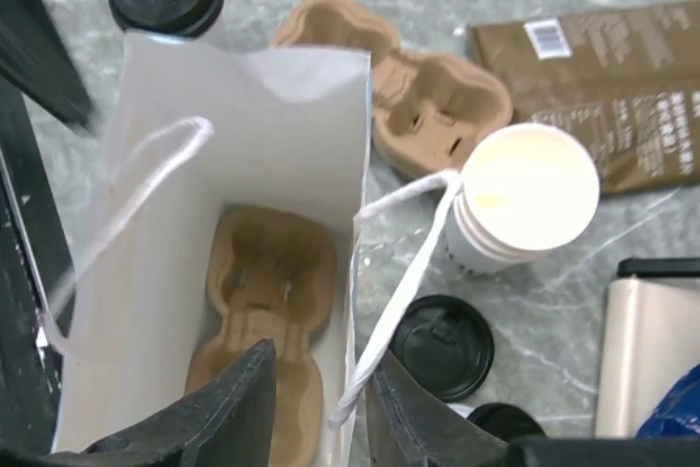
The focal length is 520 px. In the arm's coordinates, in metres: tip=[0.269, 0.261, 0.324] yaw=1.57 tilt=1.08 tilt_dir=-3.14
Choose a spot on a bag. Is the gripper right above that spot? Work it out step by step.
Bag: at (117, 377)
Where the gripper would land: (336, 382)
Gap right in the picture ~ -0.098 m
Gap up in the picture ~ -0.004 m
Picture right, in the arm's axes = (cos(yaw), sin(yaw)) = (cos(1.57), sin(1.57)) = (0.001, 1.000)
Picture up, in the arm's axes = (-sin(yaw), cos(yaw)) = (-1.000, 0.001)
Move = gap right * picture right + gap up * picture up = -0.098 * (0.001, 1.000) + (-0.004) * (-1.000, 0.001) = (0.004, -0.098) m
New position = tip + move = (0.269, 0.261) + (0.004, -0.098) = (0.273, 0.163) m
Distance to move = sqrt(0.004**2 + (-0.098)**2) = 0.098 m
Lined up (within 0.02 m)? 0.098 >= 0.02, so no
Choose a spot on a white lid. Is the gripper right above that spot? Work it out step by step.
White lid: at (530, 177)
Where the gripper would land: (336, 382)
Gap right in the picture ~ 0.132 m
Gap up in the picture ~ 0.132 m
Picture right, in the arm's axes = (cos(yaw), sin(yaw)) = (cos(1.57), sin(1.57)) = (0.001, 1.000)
Picture up, in the arm's axes = (-sin(yaw), cos(yaw)) = (-1.000, 0.001)
Move = gap right * picture right + gap up * picture up = 0.132 * (0.001, 1.000) + 0.132 * (-1.000, 0.001) = (-0.132, 0.132) m
New position = tip + move = (0.269, 0.261) + (-0.132, 0.132) = (0.137, 0.393) m
Distance to move = sqrt((-0.132)**2 + 0.132**2) = 0.187 m
Lined up (within 0.02 m)? 0.187 >= 0.02, so no
